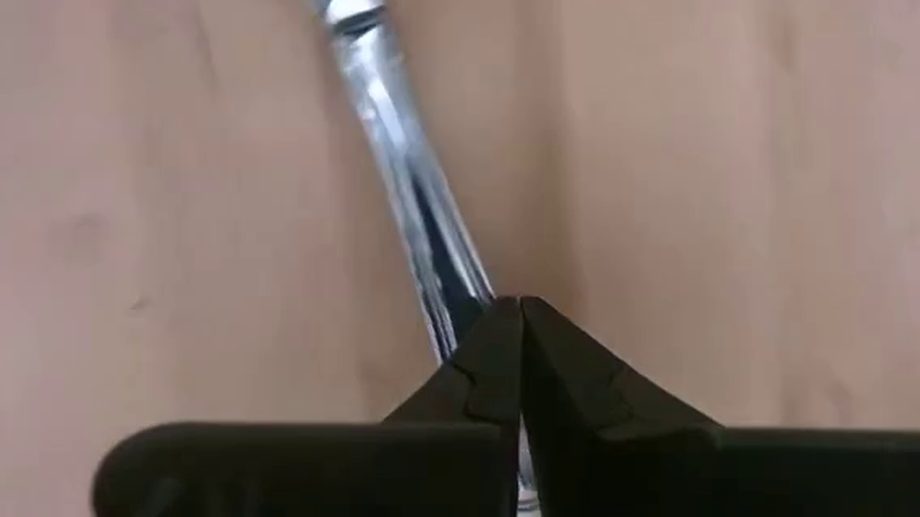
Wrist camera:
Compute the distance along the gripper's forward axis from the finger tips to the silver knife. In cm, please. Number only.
0.6

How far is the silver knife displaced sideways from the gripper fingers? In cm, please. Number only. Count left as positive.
+1.8

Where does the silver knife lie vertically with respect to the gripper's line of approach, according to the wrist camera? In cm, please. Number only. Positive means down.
-0.3

